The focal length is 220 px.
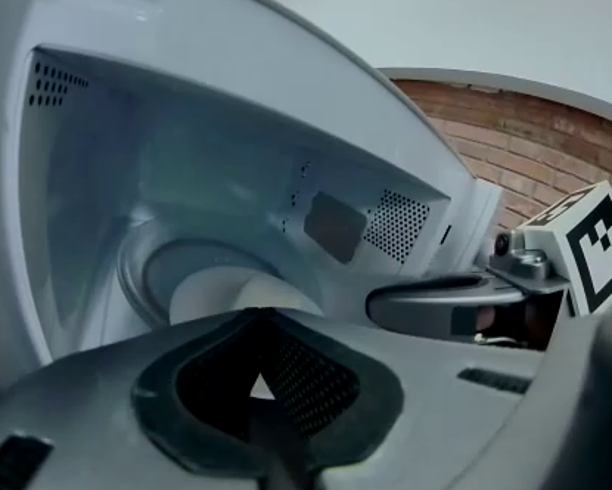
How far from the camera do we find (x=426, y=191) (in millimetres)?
213

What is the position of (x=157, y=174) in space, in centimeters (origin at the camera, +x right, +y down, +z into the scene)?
(-21.6, -9.7, 26.7)

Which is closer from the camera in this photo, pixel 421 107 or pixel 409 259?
pixel 409 259

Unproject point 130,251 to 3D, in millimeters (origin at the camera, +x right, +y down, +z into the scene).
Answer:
(-196, 16, 208)

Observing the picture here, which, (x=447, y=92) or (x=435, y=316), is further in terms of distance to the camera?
(x=447, y=92)

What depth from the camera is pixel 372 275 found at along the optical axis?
0.268 m

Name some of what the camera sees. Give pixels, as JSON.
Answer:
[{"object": "glass turntable", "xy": [139, 266]}]

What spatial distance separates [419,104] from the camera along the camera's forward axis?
78.8 cm

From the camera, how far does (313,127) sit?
0.078 m

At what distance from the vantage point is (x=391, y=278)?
0.819 ft

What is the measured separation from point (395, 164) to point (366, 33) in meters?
1.126

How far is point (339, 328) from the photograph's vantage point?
0.095m

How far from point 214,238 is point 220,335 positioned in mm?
256

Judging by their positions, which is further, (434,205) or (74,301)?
(434,205)

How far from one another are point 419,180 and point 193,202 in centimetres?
31.6

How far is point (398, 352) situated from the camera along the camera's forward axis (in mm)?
69

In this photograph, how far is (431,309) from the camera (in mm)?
145
